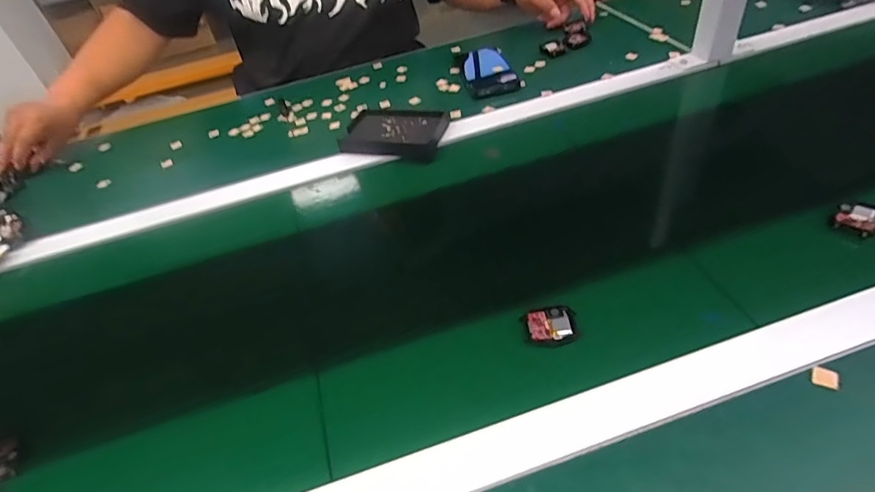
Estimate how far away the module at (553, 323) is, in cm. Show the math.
Endpoints: (524, 324), (576, 324)
Physical size ≈ 4.6 cm
Size in the image = 576 − 524 = 52 px
Focal length ≈ 490 px
Depth = focal length × physical size / size in the image = 490 × 4.6 / 52 = 43.3 cm
